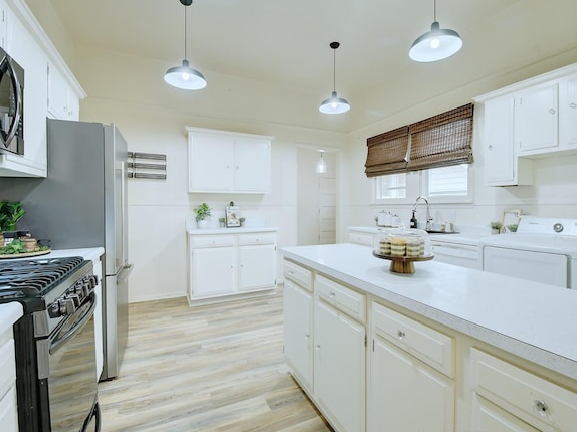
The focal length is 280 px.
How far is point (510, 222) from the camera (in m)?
2.902
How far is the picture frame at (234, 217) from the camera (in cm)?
429.7
